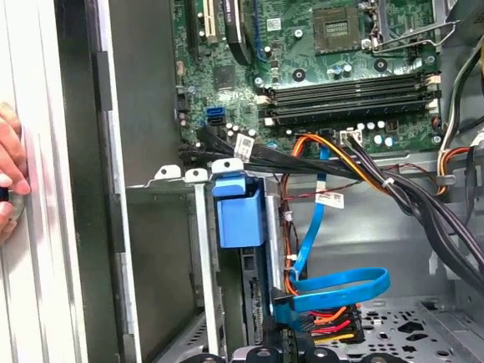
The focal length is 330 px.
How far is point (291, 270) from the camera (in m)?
0.249
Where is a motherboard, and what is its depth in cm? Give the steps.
Location: (271, 71)
Opposite edges: (177, 76), (438, 76)
Span in pixels = 438 - 177 = 261 px
Actual span ~ 24.0 cm
Distance from the camera = focal length * actual span / span in pixels = 330 * 24.0 / 261 = 30.3 cm
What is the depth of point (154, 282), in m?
0.243
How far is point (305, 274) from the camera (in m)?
0.325
